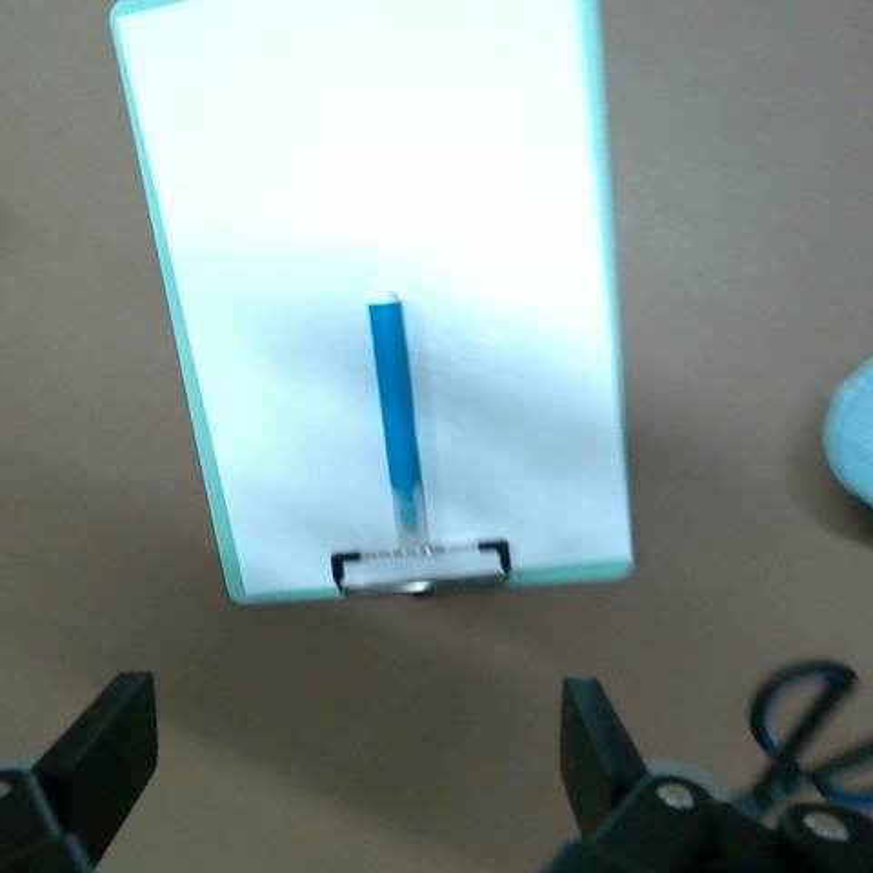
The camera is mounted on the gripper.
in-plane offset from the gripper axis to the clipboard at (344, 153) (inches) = 0.8 to the left, 6.9 up
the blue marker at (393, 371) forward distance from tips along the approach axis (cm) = 19.3
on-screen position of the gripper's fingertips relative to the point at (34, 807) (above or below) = above
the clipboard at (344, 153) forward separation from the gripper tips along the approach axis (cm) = 19.1
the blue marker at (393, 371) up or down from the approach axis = up
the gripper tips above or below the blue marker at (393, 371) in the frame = below
